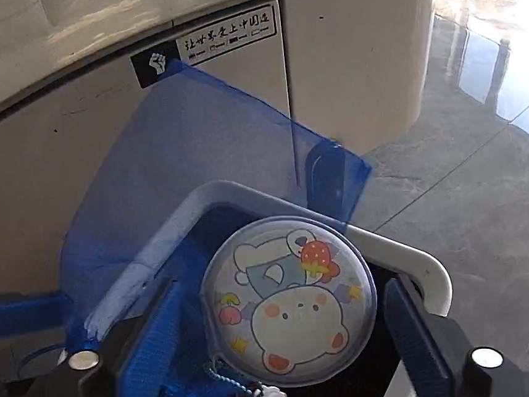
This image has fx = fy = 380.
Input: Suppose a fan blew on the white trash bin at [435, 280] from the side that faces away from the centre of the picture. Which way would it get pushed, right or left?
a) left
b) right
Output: a
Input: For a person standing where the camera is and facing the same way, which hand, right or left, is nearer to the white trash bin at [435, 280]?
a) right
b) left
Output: a
